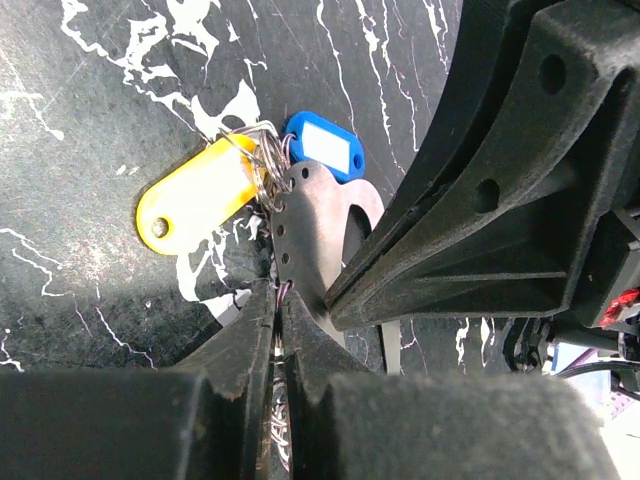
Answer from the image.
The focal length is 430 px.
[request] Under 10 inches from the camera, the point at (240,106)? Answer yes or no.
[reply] Yes.
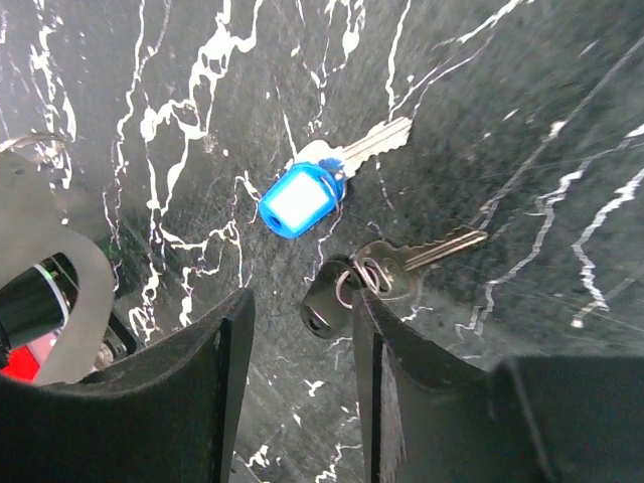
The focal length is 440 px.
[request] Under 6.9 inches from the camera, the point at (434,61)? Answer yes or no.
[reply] Yes.
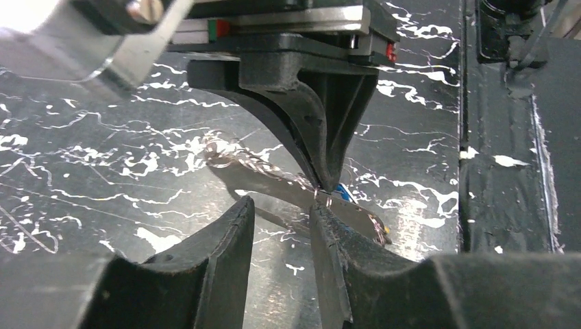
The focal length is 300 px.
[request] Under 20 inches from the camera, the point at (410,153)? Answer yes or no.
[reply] Yes.
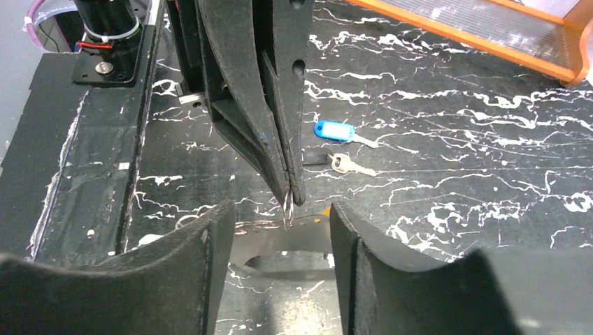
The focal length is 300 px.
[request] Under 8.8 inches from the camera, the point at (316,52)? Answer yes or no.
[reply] No.
